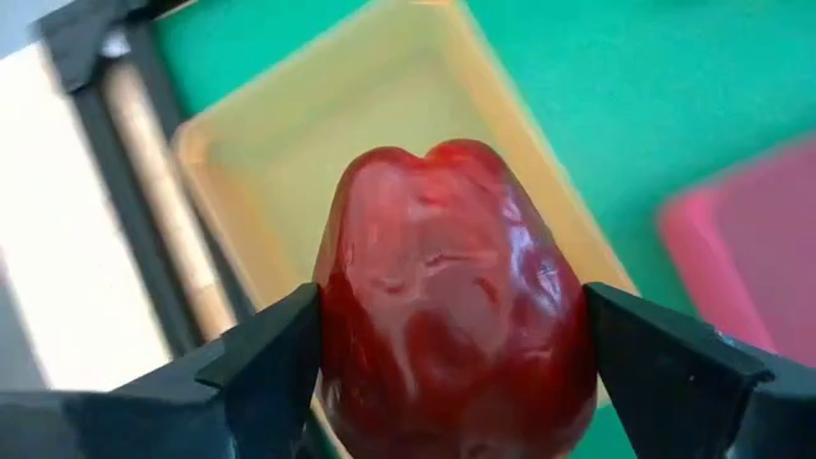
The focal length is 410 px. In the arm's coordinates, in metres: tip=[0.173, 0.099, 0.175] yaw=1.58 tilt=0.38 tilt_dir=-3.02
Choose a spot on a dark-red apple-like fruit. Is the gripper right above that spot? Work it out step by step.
Dark-red apple-like fruit: pixel (449, 293)
Where the gripper would land: (449, 306)
Gap right in the picture ≈ -0.001 m
Gap up in the picture ≈ 0.006 m
Picture right, in the arm's axes = (cos(yaw), sin(yaw)) = (cos(1.58), sin(1.58)) = (-0.009, 1.000)
Picture up, in the arm's axes = (-sin(yaw), cos(yaw)) = (-1.000, -0.009)
Move = gap right · picture right + gap up · picture up = -0.001 · (-0.009, 1.000) + 0.006 · (-1.000, -0.009) = (-0.006, -0.001) m
Goal = tip + move = (0.173, 0.099) + (-0.006, -0.001) = (0.167, 0.098) m
Length of the move = √((-0.006)² + (-0.001)²) = 0.006 m
Lined up (within 0.02 m)? 0.006 < 0.02, so yes
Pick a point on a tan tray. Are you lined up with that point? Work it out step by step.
Tan tray: pixel (276, 166)
Where the gripper would land: (449, 306)
Gap right in the picture ≈ -0.118 m
Gap up in the picture ≈ 0.074 m
Picture right, in the arm's axes = (cos(yaw), sin(yaw)) = (cos(1.58), sin(1.58)) = (-0.009, 1.000)
Picture up, in the arm's axes = (-sin(yaw), cos(yaw)) = (-1.000, -0.009)
Move = gap right · picture right + gap up · picture up = -0.118 · (-0.009, 1.000) + 0.074 · (-1.000, -0.009) = (-0.073, -0.119) m
Goal = tip + move = (0.173, 0.099) + (-0.073, -0.119) = (0.100, -0.020) m
Length of the move = √((-0.073)² + (-0.119)²) = 0.140 m
Lined up (within 0.02 m)? 0.140 ≥ 0.02, so no
